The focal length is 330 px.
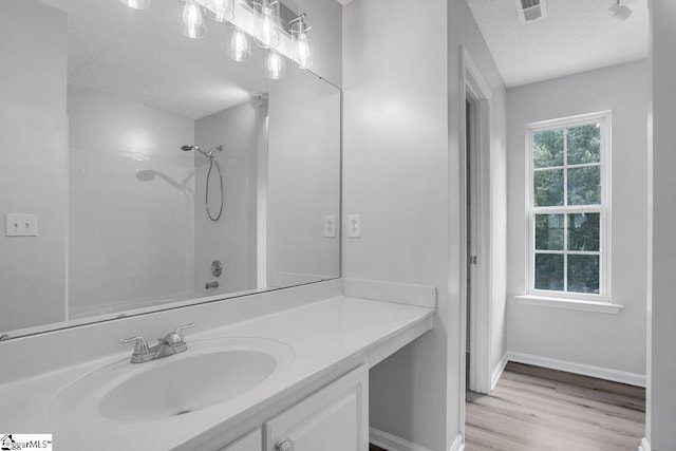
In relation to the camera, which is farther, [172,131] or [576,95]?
[576,95]

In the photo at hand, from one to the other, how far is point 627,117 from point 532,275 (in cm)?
145

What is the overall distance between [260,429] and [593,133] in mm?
3344

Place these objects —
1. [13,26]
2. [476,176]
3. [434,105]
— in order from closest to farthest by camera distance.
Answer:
[13,26], [434,105], [476,176]

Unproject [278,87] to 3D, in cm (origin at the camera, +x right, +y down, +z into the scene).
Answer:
(-29, -67, 161)

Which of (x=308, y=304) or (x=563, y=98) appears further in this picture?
(x=563, y=98)

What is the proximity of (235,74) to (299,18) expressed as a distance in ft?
1.60

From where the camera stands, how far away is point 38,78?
34.6 inches

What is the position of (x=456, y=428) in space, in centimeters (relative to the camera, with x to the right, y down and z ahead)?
(62, 107, 175)

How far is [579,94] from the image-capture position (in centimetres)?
282

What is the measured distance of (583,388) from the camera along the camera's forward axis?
2.51 meters

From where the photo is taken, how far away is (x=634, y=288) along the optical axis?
2.59 m

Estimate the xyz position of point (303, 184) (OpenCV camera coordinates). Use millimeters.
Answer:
(-187, -224, 1813)

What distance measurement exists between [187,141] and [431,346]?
140 centimetres

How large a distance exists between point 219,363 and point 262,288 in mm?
467

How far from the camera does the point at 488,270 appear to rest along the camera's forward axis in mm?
2395

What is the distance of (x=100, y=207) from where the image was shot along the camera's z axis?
1.01 metres

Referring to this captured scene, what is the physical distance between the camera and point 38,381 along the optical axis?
82cm

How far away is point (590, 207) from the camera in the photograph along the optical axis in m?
2.79

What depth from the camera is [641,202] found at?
2559mm

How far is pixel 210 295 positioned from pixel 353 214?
90 cm

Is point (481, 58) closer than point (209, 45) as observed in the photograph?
No

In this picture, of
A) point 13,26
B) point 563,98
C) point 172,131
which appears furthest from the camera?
point 563,98
